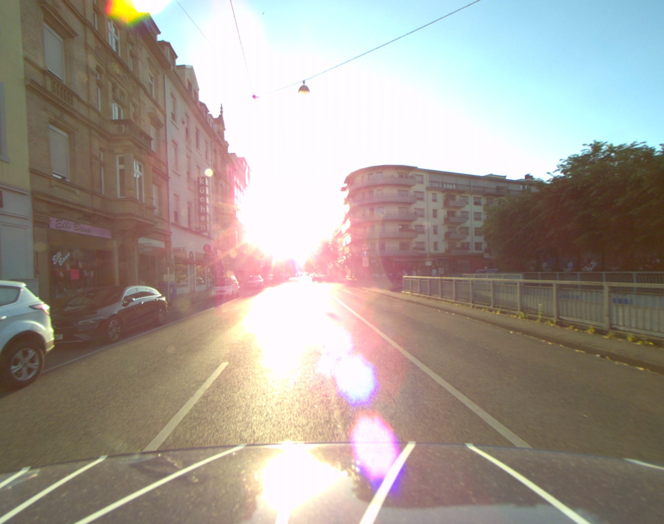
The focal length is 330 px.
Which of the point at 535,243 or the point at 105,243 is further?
the point at 535,243

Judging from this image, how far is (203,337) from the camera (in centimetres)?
857

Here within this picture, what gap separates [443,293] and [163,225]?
1740cm

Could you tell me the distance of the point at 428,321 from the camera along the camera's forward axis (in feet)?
35.8

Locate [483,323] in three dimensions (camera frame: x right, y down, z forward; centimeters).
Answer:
(433, 181, 994)

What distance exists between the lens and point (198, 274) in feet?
97.1

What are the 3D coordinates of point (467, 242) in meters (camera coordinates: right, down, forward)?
(24.20, -3.31, 62.82)

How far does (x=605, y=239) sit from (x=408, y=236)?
34295 millimetres

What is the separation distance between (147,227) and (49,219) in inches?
229

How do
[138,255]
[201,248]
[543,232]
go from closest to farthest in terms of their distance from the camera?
[138,255]
[543,232]
[201,248]

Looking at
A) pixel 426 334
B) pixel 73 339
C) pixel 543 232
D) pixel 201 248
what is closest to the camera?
pixel 73 339

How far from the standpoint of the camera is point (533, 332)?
8.36 meters

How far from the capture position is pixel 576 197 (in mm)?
21834

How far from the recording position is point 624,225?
64.8 ft

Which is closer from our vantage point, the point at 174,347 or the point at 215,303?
the point at 174,347

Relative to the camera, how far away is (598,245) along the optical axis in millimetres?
21578

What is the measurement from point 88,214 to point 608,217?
2626 cm

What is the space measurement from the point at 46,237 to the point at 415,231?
49496mm

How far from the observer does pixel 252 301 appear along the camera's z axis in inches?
794

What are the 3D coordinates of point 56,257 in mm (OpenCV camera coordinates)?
(-10888, -166, 11952)

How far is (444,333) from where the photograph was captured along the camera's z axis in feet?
28.9

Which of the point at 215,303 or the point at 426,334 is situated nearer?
the point at 426,334

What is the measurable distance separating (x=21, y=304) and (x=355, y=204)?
52466mm
